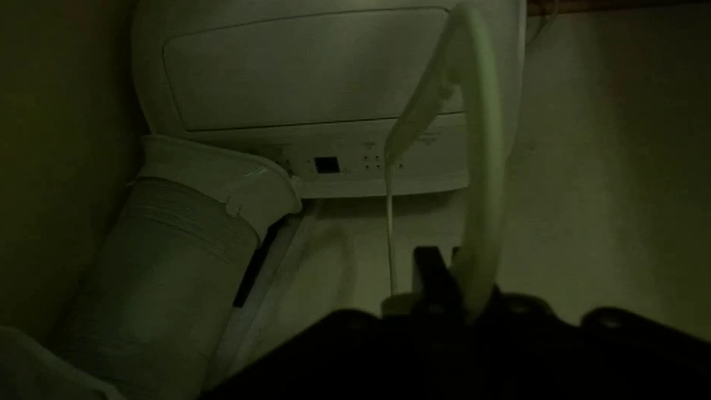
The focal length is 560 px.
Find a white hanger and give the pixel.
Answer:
(487, 133)

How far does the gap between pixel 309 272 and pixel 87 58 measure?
350 millimetres

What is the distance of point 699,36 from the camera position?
0.922 m

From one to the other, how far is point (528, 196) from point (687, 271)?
199 millimetres

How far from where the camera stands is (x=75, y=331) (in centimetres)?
52.9

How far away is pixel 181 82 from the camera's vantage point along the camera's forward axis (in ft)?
1.954

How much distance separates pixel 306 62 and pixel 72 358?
13.92 inches

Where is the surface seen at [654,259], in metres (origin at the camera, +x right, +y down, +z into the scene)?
(0.334, 0.066, 0.627)

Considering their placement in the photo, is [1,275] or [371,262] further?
[371,262]

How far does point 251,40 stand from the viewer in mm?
554

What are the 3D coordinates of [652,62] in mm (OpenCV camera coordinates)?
(468, -217, 895)

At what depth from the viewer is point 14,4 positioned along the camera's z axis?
480 millimetres

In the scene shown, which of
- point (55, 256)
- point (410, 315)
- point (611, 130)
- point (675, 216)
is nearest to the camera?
point (410, 315)

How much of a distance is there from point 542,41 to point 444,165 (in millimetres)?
534

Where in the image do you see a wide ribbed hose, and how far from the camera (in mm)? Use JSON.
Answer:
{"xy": [162, 264], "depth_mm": 553}

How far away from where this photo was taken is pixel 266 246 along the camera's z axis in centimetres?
74.9

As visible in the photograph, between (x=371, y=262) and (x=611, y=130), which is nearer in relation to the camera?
(x=371, y=262)

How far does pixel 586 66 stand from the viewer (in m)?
0.922

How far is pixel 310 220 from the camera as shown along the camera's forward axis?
0.769 meters
